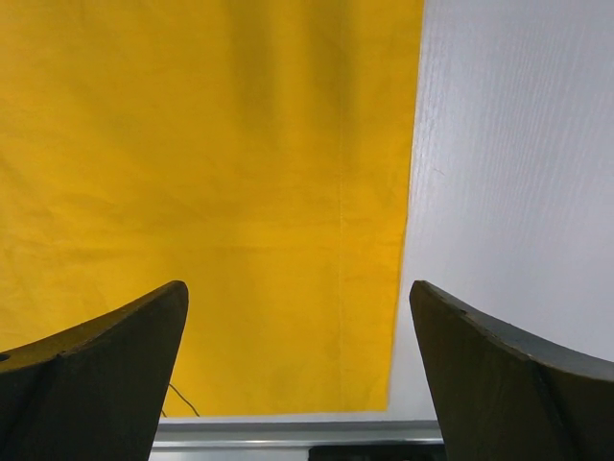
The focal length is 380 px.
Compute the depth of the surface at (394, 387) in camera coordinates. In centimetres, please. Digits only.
33.9
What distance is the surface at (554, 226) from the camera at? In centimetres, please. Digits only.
25.1
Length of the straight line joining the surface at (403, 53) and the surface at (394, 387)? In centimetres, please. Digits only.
27.6
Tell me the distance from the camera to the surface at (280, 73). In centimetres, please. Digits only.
20.2
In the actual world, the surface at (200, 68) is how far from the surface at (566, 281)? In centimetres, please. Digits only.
28.8
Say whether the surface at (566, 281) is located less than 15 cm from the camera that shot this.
No
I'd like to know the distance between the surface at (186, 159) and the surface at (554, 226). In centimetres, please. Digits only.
24.5
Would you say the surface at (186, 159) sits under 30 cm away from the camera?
Yes
